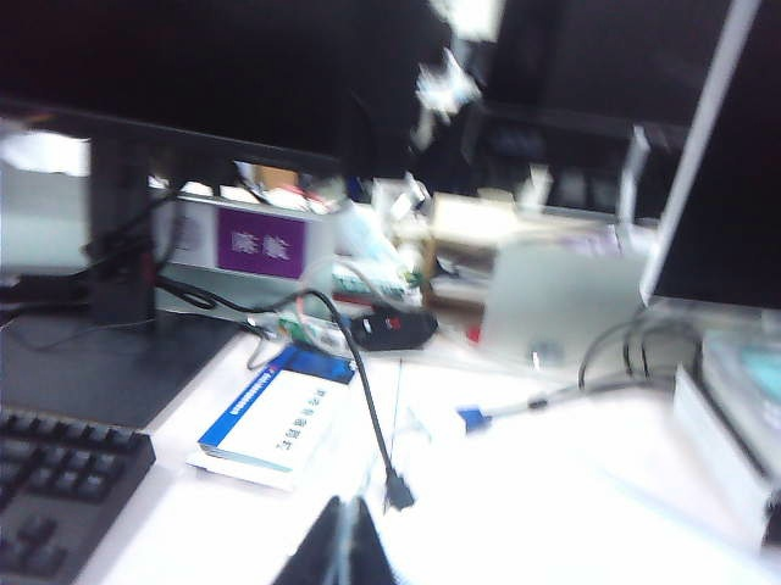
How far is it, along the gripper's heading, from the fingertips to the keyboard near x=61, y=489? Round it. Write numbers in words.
Nine inches.

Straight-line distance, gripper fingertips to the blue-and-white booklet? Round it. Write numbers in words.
Seventeen inches.

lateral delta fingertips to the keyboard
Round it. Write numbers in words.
Nine inches left.

